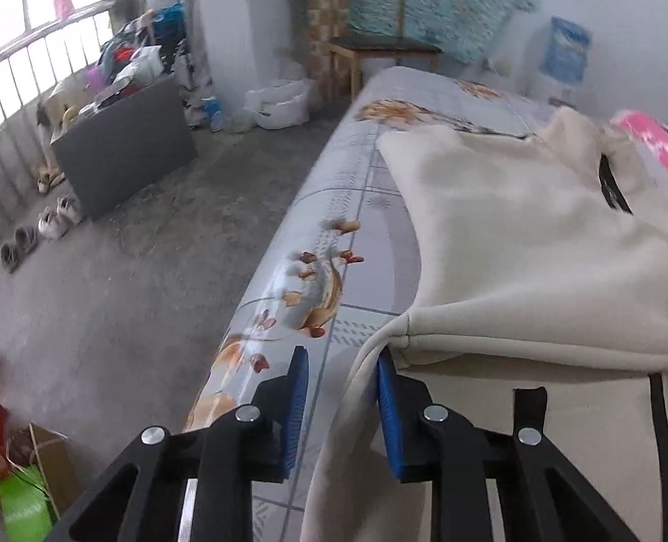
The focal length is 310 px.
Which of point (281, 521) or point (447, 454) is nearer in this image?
point (447, 454)

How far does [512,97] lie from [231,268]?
78.1 cm

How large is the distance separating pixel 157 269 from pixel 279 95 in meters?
0.97

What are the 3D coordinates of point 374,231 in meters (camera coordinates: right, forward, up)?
(0.025, 0.192, 0.025)

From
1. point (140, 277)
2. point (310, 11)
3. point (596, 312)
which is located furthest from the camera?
point (310, 11)

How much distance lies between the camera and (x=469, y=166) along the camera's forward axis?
0.21m

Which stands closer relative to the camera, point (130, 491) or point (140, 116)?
point (130, 491)

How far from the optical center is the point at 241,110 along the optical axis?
134.0 cm

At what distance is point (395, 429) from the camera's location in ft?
0.24

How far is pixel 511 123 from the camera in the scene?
33.4 cm

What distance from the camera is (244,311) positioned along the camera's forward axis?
6.72 inches

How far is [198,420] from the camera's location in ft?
0.41

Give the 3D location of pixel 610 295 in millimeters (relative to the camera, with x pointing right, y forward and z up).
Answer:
(153, 124, -12)

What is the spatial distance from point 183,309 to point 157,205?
52.1cm

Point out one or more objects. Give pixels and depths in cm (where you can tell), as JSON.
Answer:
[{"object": "wooden chair", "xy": [380, 51], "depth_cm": 97.9}, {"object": "railed window", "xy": [7, 66]}, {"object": "bare concrete floor", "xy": [134, 280], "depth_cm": 80.8}, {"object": "bed", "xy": [339, 220], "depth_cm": 19.9}]

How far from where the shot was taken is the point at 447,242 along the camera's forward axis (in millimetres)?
154

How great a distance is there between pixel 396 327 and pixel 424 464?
62 mm

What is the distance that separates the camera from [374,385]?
10.8 centimetres
